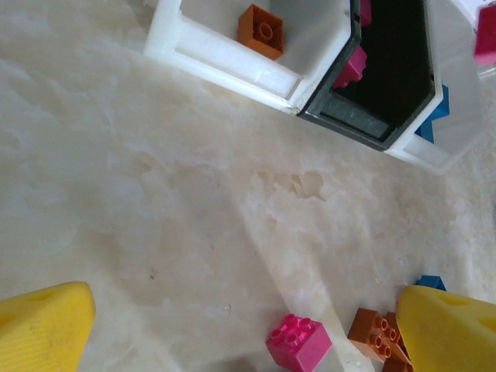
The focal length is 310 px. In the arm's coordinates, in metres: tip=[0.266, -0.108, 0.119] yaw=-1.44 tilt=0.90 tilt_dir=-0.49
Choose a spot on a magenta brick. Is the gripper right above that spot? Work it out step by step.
Magenta brick: pixel (300, 342)
Where the gripper would land: (136, 280)
Offset right in the image ≈ 0.104 m
Offset up in the image ≈ -0.042 m
Image right, in the arm's axes = (cos(yaw), sin(yaw)) = (cos(-1.44), sin(-1.44)) = (0.130, -0.991)
Image up, in the arm's axes = (-sin(yaw), cos(yaw)) = (0.991, 0.130)
Move = offset right × image right + offset up × image up = 0.104 × (0.130, -0.991) + (-0.042) × (0.991, 0.130) = (-0.028, -0.109) m
New position = tip + move = (0.266, -0.108) + (-0.028, -0.109) = (0.238, -0.217) m
Distance to move = √((-0.028)² + (-0.109)²) = 0.113 m
Lined up (within 0.02 m)? 0.113 ≥ 0.02, so no
